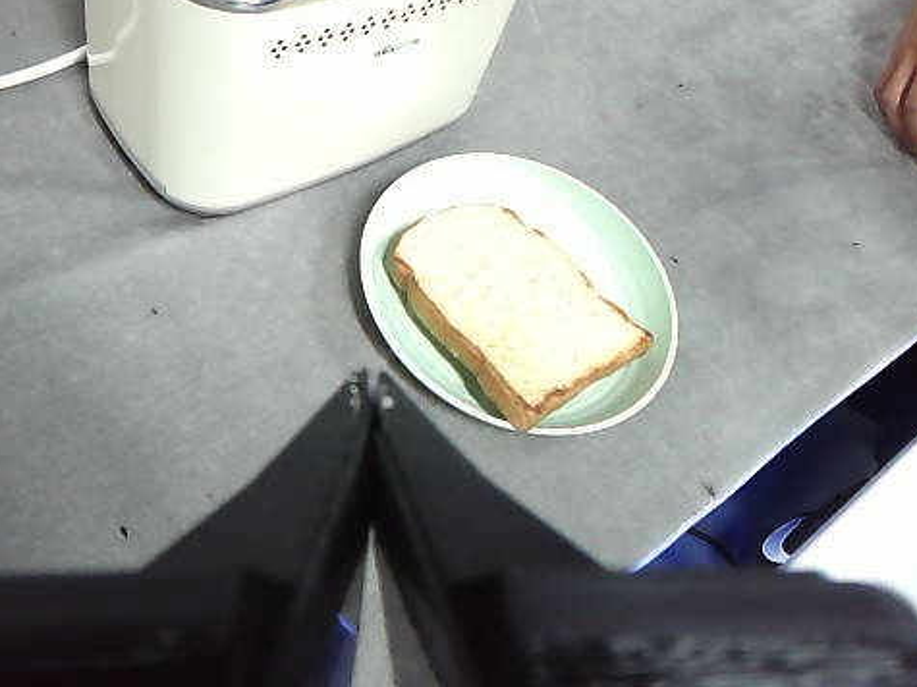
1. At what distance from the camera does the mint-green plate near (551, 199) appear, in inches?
23.7
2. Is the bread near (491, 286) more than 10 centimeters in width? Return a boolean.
true
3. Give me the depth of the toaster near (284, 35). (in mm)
420
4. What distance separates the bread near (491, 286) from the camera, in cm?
52.8
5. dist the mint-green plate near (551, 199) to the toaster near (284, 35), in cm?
25.8
